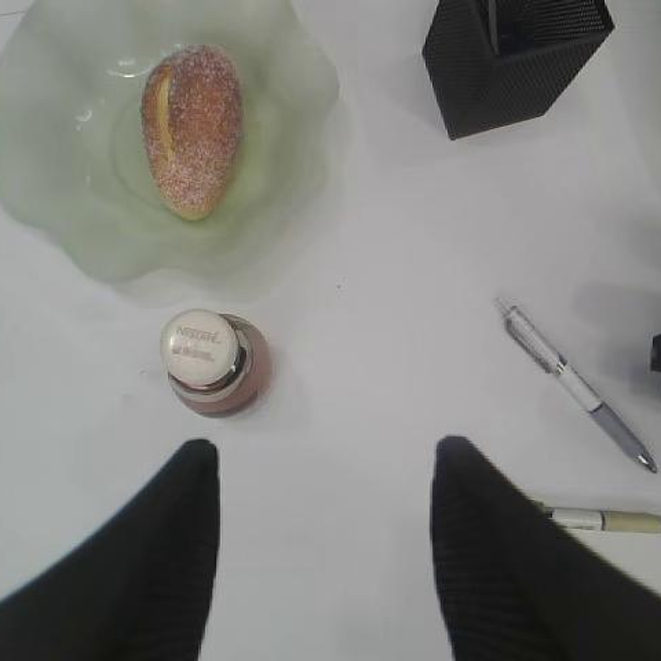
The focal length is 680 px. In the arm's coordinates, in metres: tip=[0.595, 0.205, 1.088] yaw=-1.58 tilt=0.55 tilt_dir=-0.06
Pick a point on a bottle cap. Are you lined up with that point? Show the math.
Bottle cap: at (198, 343)
Spot straight below the gripper: (302, 444)
Offset right in the image: about -0.046 m
Offset up in the image: about 0.045 m
Image right, in the arm's axes = (cos(yaw), sin(yaw)) = (cos(-1.58), sin(-1.58)) = (-0.009, -1.000)
Image up, in the arm's axes = (-sin(yaw), cos(yaw)) = (1.000, -0.009)
Move = offset right * image right + offset up * image up = -0.046 * (-0.009, -1.000) + 0.045 * (1.000, -0.009) = (0.045, 0.046) m
Target = tip + move = (0.595, 0.205) + (0.045, 0.046) = (0.640, 0.251) m
Distance to move = sqrt(0.045^2 + 0.046^2) = 0.064 m
Lined up (within 0.02 m)? 0.064 >= 0.02, so no
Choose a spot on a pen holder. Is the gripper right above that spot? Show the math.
Pen holder: at (486, 86)
Spot straight below the gripper: (302, 444)
Offset right in the image: about 0.106 m
Offset up in the image: about 0.212 m
Image right, in the arm's axes = (cos(yaw), sin(yaw)) = (cos(-1.58), sin(-1.58)) = (-0.009, -1.000)
Image up, in the arm's axes = (-sin(yaw), cos(yaw)) = (1.000, -0.009)
Move = offset right * image right + offset up * image up = 0.106 * (-0.009, -1.000) + 0.212 * (1.000, -0.009) = (0.211, -0.108) m
Target = tip + move = (0.595, 0.205) + (0.211, -0.108) = (0.806, 0.097) m
Distance to move = sqrt(0.211^2 + (-0.108)^2) = 0.237 m
Lined up (within 0.02 m)? 0.237 >= 0.02, so no
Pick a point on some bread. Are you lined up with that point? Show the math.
Bread: at (193, 110)
Spot straight below the gripper: (302, 444)
Offset right in the image: about -0.070 m
Offset up in the image: about 0.198 m
Image right, in the arm's axes = (cos(yaw), sin(yaw)) = (cos(-1.58), sin(-1.58)) = (-0.009, -1.000)
Image up, in the arm's axes = (-sin(yaw), cos(yaw)) = (1.000, -0.009)
Move = offset right * image right + offset up * image up = -0.070 * (-0.009, -1.000) + 0.198 * (1.000, -0.009) = (0.199, 0.068) m
Target = tip + move = (0.595, 0.205) + (0.199, 0.068) = (0.794, 0.273) m
Distance to move = sqrt(0.199^2 + 0.068^2) = 0.210 m
Lined up (within 0.02 m)? 0.210 >= 0.02, so no
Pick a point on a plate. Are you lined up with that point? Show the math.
Plate: at (64, 86)
Spot straight below the gripper: (302, 444)
Offset right in the image: about -0.163 m
Offset up in the image: about 0.235 m
Image right, in the arm's axes = (cos(yaw), sin(yaw)) = (cos(-1.58), sin(-1.58)) = (-0.009, -1.000)
Image up, in the arm's axes = (-sin(yaw), cos(yaw)) = (1.000, -0.009)
Move = offset right * image right + offset up * image up = -0.163 * (-0.009, -1.000) + 0.235 * (1.000, -0.009) = (0.236, 0.161) m
Target = tip + move = (0.595, 0.205) + (0.236, 0.161) = (0.831, 0.366) m
Distance to move = sqrt(0.236^2 + 0.161^2) = 0.286 m
Lined up (within 0.02 m)? 0.286 >= 0.02, so no
